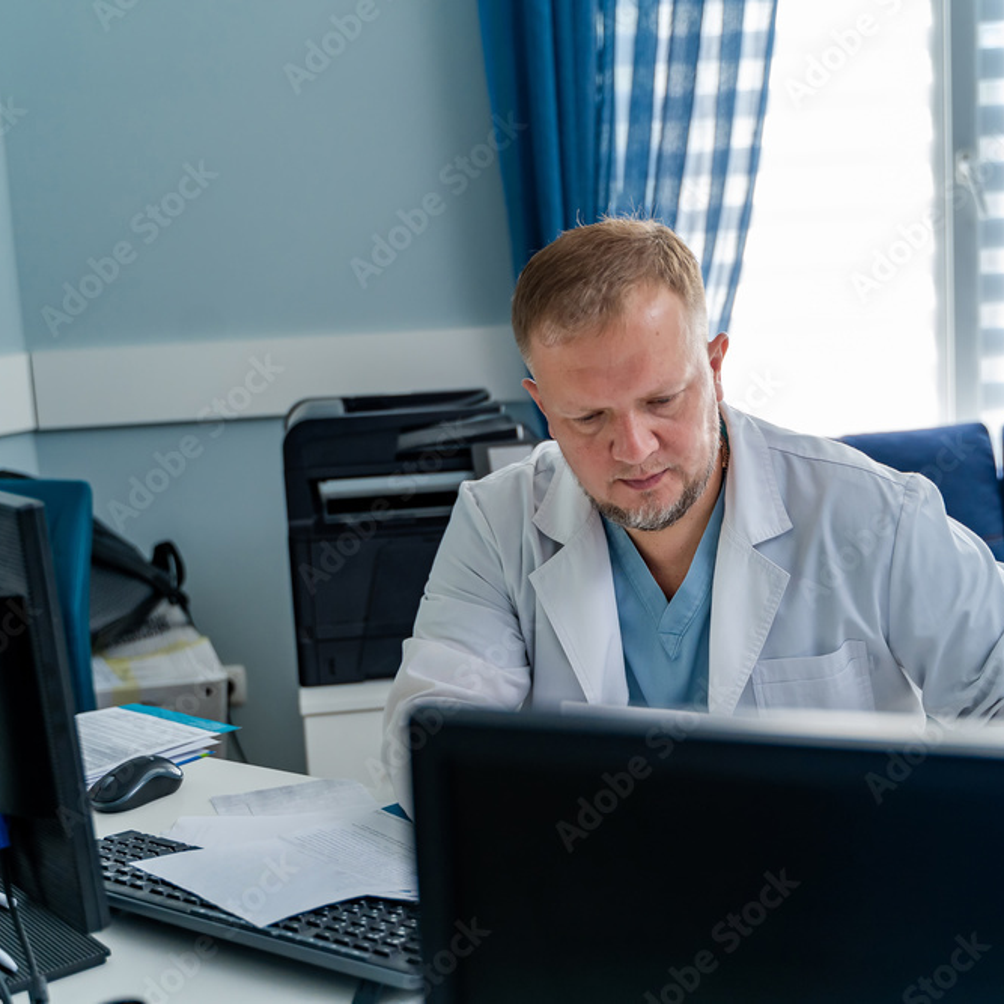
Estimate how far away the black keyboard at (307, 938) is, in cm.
106.2
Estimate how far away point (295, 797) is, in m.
1.411
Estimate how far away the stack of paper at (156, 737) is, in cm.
158.8
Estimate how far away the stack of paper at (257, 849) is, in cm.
119.6
